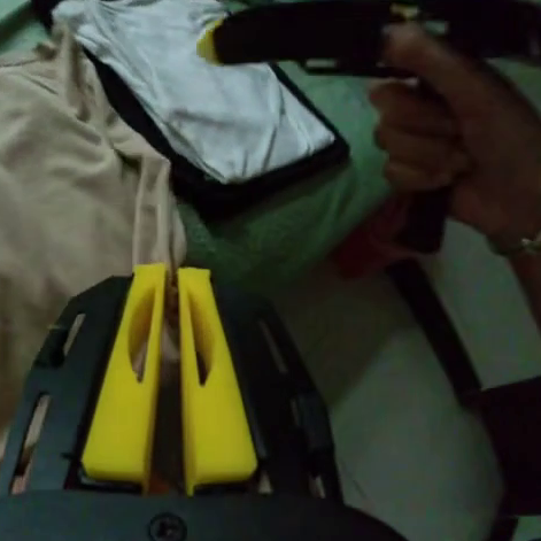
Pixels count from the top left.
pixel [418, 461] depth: 1.229 m
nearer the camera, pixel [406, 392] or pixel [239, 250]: pixel [239, 250]
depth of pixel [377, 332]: 1.295 m
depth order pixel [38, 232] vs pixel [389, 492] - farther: pixel [389, 492]
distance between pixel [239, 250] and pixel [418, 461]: 1.409 m
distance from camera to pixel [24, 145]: 0.230 m
